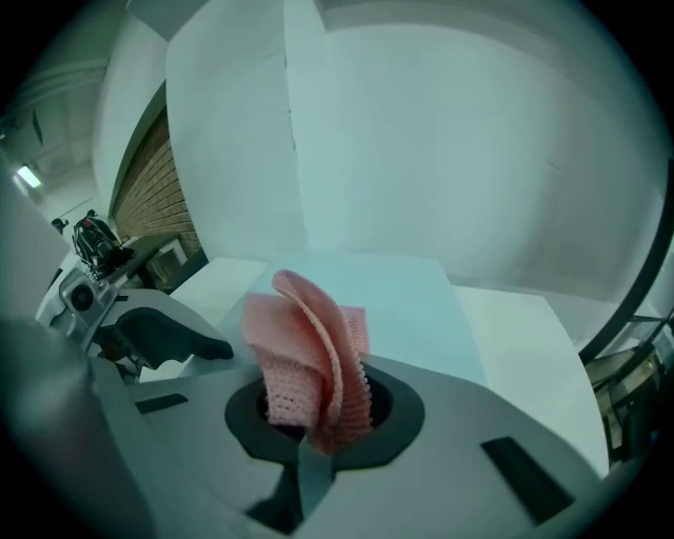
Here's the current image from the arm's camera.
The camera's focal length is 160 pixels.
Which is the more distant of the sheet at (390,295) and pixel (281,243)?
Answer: That would be pixel (281,243).
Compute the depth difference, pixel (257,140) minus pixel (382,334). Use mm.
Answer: Estimated 71 mm.
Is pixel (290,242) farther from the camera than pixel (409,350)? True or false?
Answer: True
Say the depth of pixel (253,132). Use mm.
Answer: Its depth is about 195 mm.
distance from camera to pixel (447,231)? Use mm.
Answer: Somewhere near 358 mm.
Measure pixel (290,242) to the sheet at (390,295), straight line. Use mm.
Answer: Roughly 218 mm in a straight line.
